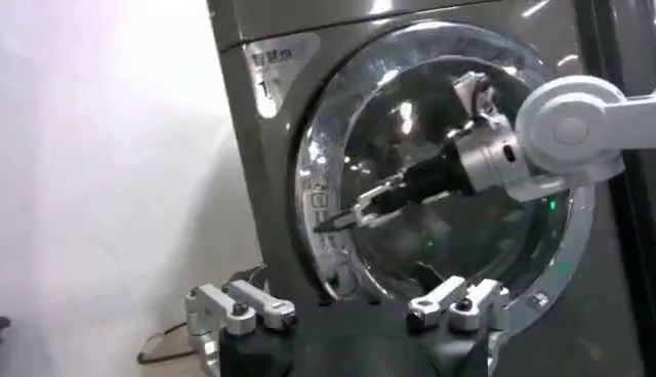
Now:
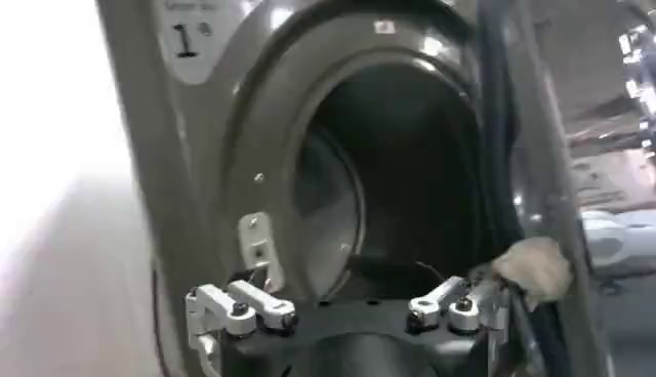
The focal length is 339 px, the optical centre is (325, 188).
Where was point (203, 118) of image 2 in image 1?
[275, 137]
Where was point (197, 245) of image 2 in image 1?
[271, 212]
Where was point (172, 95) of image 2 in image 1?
[258, 125]
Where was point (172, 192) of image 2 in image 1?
[258, 181]
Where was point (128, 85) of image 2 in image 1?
[236, 119]
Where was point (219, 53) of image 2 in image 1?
[285, 96]
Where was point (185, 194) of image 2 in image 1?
[265, 182]
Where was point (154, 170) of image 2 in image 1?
[249, 168]
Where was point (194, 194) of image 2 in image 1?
[269, 183]
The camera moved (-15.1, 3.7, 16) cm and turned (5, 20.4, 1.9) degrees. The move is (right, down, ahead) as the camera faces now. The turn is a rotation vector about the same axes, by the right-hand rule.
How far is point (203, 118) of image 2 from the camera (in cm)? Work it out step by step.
Same point in image 1: (275, 137)
Lens distortion: small
Without the rotation = (275, 137) rotated by (-5, -20.4, -1.9) degrees = (138, 167)
Shift in x = 138 − 203 = -65 px
Pixels from centre = 138 − 325 = -187 px
Depth = (focal length × move right − pixels from centre × move ahead) ÷ shift = (339 × (-15.1) − (-187) × 16) ÷ (-65) = (-5118.9 − (-2992)) ÷ (-65) = -2126.9 ÷ (-65) = 32.7 cm
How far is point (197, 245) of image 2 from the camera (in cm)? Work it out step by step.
Same point in image 1: (271, 212)
Lens distortion: small
Without the rotation = (271, 212) rotated by (-5, -20.4, -1.9) degrees = (134, 252)
Shift in x = 134 − 197 = -63 px
Pixels from centre = 134 − 325 = -191 px
Depth = (focal length × move right − pixels from centre × move ahead) ÷ shift = (339 × (-15.1) − (-191) × 16) ÷ (-63) = (-5118.9 − (-3056)) ÷ (-63) = -2062.9 ÷ (-63) = 32.7 cm
